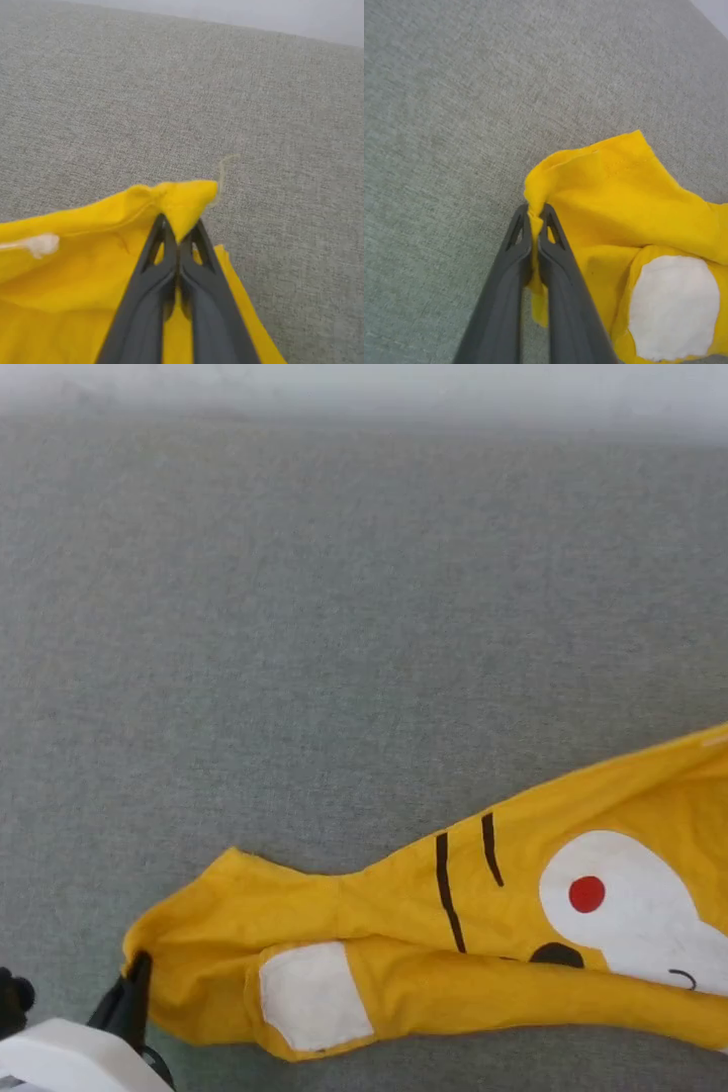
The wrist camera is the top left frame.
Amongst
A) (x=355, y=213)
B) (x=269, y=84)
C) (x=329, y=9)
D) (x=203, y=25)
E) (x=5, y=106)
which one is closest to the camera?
(x=355, y=213)

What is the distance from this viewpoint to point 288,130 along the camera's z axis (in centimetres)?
21.1

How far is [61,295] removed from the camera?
5.49 inches

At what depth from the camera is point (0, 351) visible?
0.130 metres

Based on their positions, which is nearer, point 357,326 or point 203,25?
point 357,326

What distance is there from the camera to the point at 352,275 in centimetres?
15.8

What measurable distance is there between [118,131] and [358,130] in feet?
0.508

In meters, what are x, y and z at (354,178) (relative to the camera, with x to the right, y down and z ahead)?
(0.099, -0.002, 0.191)

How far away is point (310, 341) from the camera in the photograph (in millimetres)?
141

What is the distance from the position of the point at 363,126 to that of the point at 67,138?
0.620 ft

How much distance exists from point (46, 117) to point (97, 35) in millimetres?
107

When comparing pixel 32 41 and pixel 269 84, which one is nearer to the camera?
pixel 269 84

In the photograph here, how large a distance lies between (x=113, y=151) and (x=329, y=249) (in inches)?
5.06

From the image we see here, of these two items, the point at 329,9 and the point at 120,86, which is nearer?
the point at 120,86

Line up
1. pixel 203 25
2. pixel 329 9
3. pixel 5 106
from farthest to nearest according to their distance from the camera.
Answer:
pixel 329 9, pixel 203 25, pixel 5 106

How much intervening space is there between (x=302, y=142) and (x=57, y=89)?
0.166m

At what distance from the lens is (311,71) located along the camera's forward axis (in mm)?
257

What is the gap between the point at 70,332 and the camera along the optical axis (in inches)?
5.35

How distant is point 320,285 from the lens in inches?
6.08

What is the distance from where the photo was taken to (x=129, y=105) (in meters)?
0.219

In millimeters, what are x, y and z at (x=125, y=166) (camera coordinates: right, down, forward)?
(-32, -9, 188)

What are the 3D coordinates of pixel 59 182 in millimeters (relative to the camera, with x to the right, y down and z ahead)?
(-67, 0, 180)

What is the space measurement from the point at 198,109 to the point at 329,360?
0.155 metres
